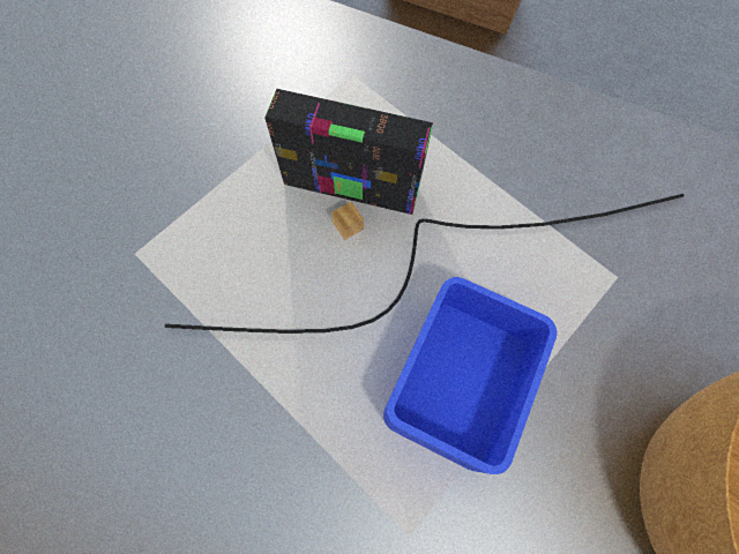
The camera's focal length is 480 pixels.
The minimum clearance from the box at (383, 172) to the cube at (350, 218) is 1.4 centimetres.
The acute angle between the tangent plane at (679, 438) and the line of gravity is 7 degrees.
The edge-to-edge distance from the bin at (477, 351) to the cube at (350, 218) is 11.3 centimetres.
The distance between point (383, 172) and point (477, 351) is 20.1 centimetres.
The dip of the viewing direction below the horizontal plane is 70 degrees.
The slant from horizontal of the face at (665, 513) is 81 degrees.
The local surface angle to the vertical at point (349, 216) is 90 degrees.
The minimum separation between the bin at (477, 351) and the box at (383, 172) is 10.3 centimetres.
